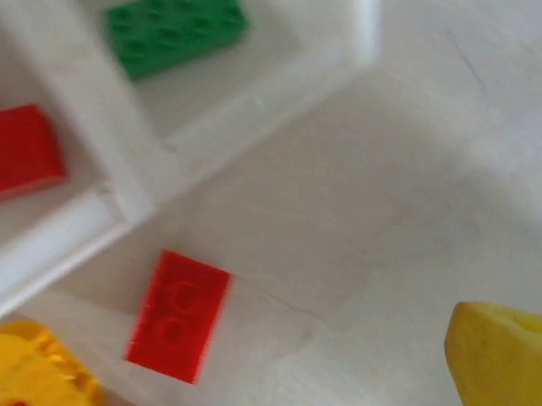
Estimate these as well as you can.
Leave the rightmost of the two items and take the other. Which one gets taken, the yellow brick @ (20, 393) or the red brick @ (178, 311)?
the yellow brick
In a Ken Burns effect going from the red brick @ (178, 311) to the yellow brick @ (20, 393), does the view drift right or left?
left
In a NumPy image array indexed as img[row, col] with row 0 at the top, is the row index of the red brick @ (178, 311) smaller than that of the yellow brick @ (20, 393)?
yes
